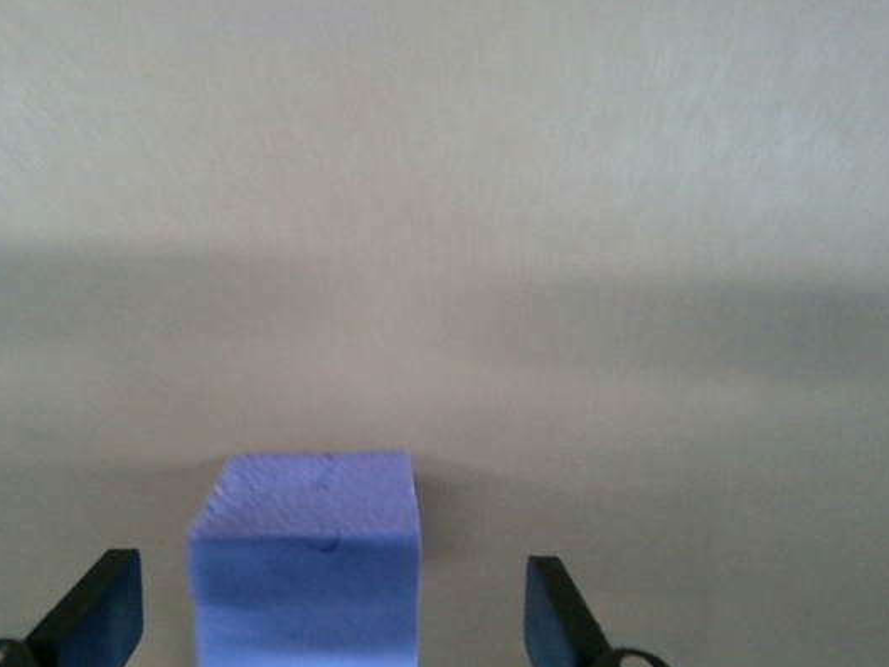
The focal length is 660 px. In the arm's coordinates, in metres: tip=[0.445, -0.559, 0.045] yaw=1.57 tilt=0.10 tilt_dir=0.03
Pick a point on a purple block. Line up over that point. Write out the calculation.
Purple block: pixel (305, 539)
Going straight down, the gripper lands at: (334, 587)
Offset right in the image ~ -0.006 m
Offset up in the image ~ 0.017 m
Image right, in the arm's axes = (cos(yaw), sin(yaw)) = (cos(1.57), sin(1.57)) = (0.001, 1.000)
Image up, in the arm's axes = (-sin(yaw), cos(yaw)) = (-1.000, 0.001)
Move = offset right * image right + offset up * image up = -0.006 * (0.001, 1.000) + 0.017 * (-1.000, 0.001) = (-0.017, -0.006) m
Goal = tip + move = (0.445, -0.559) + (-0.017, -0.006) = (0.428, -0.565) m
Distance to move = sqrt((-0.017)**2 + (-0.006)**2) = 0.018 m
Lined up already (within 0.02 m)? 0.018 < 0.02, so yes
